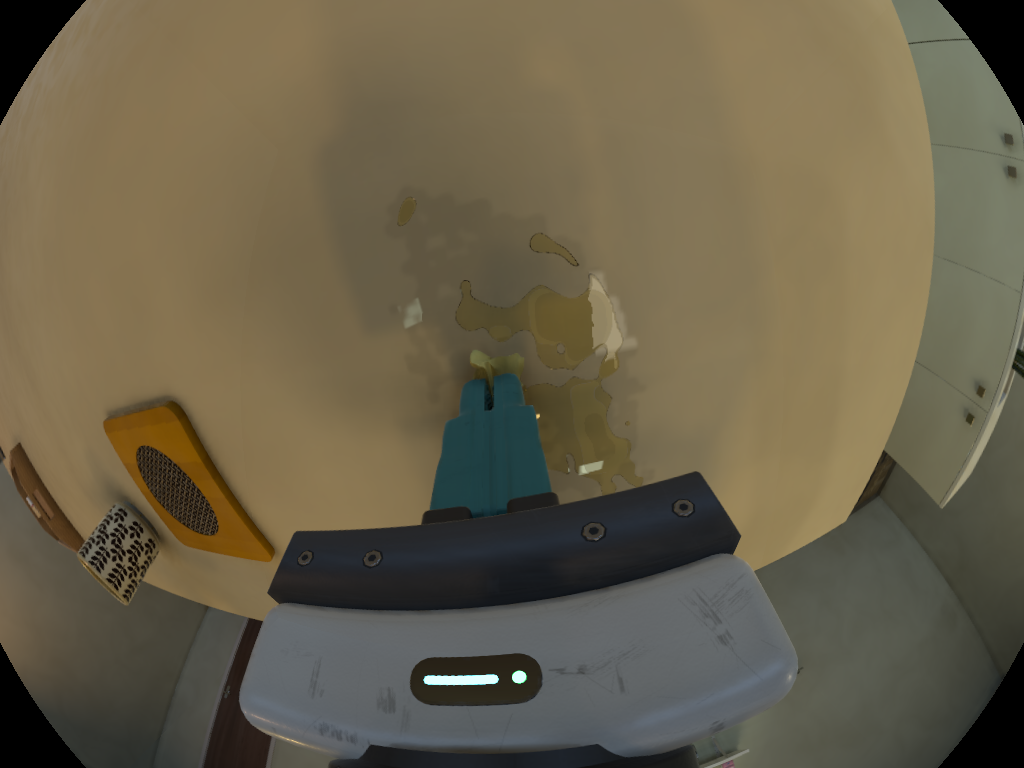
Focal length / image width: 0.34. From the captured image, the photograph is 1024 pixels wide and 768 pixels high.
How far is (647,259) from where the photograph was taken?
0.13 meters

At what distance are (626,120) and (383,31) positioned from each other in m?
0.11

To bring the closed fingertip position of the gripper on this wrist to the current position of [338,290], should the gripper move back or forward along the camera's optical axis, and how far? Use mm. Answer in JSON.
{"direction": "back", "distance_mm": 24}

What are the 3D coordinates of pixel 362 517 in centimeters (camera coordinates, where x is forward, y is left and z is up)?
(19.2, 9.4, -8.4)

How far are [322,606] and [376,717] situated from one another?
2.8cm

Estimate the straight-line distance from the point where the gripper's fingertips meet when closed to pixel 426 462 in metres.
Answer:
0.05

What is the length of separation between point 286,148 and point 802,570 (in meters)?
3.55

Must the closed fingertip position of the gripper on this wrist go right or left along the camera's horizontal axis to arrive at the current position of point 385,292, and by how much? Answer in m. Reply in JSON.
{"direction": "left", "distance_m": 0.045}

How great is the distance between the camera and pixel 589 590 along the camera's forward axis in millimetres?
49

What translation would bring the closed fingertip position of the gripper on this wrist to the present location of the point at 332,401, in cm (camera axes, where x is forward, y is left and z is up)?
(0.0, 8.1, 0.0)

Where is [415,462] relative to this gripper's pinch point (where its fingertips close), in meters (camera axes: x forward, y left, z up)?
(0.019, 0.043, -0.032)

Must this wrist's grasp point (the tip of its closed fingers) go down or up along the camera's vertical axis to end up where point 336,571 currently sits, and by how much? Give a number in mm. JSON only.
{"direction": "down", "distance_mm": 29}

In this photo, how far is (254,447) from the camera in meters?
0.17

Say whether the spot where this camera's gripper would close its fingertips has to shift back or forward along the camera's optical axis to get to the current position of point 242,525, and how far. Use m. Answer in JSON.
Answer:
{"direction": "forward", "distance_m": 0.034}

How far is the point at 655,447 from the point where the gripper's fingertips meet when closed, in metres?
0.09

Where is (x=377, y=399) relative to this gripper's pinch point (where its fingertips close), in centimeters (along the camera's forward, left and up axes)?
(0.1, 5.6, 0.2)

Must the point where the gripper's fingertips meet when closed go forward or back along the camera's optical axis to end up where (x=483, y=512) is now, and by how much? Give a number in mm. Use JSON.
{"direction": "back", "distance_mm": 72}

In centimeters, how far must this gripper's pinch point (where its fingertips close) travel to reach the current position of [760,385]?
14.9

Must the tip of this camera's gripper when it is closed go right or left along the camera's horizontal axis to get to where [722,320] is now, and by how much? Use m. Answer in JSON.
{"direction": "right", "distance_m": 0.109}

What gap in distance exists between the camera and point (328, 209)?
11.3 cm
